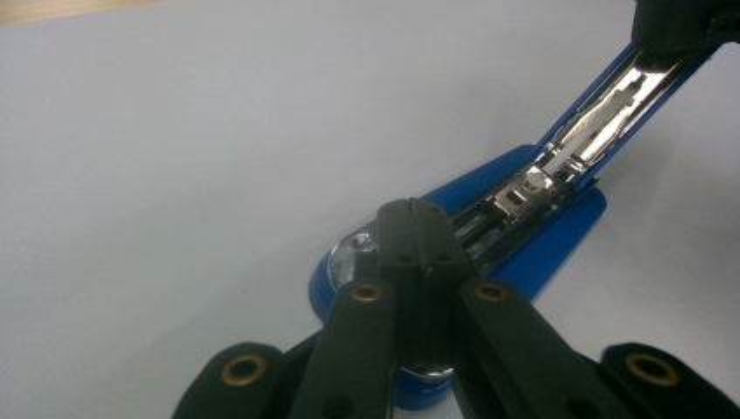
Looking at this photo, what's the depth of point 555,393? Depth: 0.048 m.
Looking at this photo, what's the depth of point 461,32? Depth: 0.283 m.
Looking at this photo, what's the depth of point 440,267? Depth: 0.075 m.
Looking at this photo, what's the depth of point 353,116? Depth: 0.196 m.
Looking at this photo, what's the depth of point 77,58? Depth: 0.189 m.
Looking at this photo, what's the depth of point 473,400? Depth: 0.066 m.
